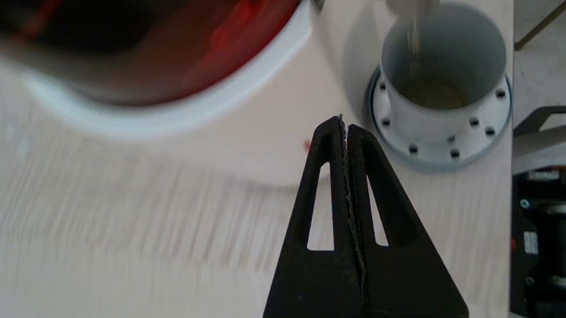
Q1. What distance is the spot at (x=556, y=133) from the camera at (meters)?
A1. Roughly 0.805 m

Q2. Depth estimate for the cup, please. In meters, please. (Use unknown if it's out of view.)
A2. Roughly 0.316 m

